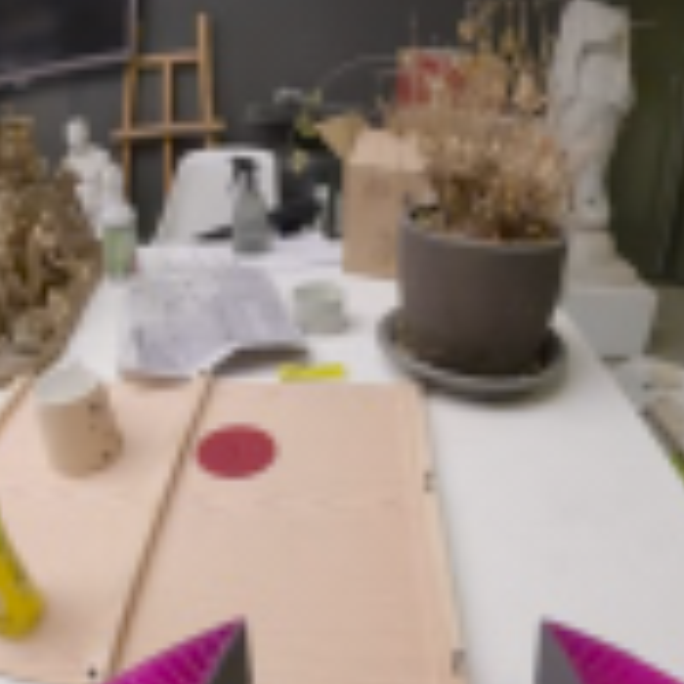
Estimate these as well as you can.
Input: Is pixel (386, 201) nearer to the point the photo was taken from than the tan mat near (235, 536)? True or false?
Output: false
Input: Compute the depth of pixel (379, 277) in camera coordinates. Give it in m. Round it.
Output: around 1.14 m
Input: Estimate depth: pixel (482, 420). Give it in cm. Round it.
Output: around 72 cm
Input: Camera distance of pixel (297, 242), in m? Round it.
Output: around 1.33 m
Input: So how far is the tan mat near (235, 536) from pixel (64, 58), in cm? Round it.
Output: around 262 cm
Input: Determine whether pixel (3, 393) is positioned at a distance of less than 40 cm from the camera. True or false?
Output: false
